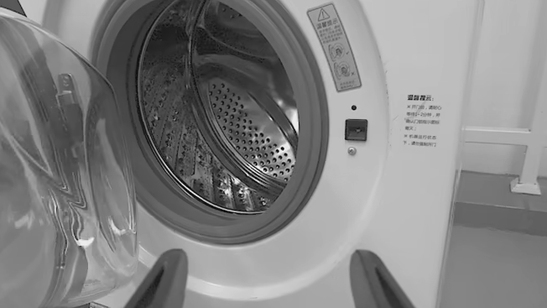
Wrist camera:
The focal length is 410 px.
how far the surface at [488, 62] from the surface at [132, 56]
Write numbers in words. One hundred three centimetres.
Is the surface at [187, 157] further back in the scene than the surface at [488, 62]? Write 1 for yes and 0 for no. 0
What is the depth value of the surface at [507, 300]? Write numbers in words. Eighty-seven centimetres.
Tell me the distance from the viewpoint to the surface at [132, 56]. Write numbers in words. Sixty centimetres.
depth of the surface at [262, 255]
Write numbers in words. Fifty-four centimetres.
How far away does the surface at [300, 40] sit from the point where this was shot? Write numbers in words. Forty-four centimetres.
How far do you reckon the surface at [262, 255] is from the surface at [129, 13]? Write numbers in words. Thirty-four centimetres.
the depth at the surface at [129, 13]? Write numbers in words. Fifty-one centimetres.
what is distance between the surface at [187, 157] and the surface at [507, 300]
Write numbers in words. Seventy-five centimetres.
